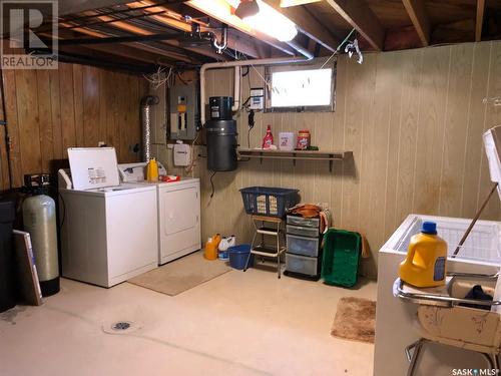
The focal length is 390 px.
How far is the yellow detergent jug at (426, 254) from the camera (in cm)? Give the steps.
Opposite edges: (425, 220), (425, 288)
Real span ≈ 28.2 cm
Apparent span = 288 - 220 = 68 px
Distance = focal length · real span / apparent span = 390 · 28.2 / 68 = 161.7 cm
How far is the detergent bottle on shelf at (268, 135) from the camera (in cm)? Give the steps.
Opposite edges: (269, 124), (266, 149)
Real span ≈ 27.3 cm
Apparent span = √((269 - 266)² + (149 - 124)²) = 25 px
Distance = focal length · real span / apparent span = 390 · 27.3 / 25 = 425.9 cm
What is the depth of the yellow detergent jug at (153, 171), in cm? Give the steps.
Opposite edges: (153, 157), (152, 182)
Real span ≈ 29.1 cm
Apparent span = √((153 - 152)² + (182 - 157)²) = 25 px
Distance = focal length · real span / apparent span = 390 · 29.1 / 25 = 454.0 cm
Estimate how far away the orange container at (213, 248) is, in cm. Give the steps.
Opposite edges: (215, 234), (210, 260)
Real span ≈ 31.1 cm
Apparent span = √((215 - 210)² + (260 - 234)²) = 26 px
Distance = focal length · real span / apparent span = 390 · 31.1 / 26 = 466.5 cm
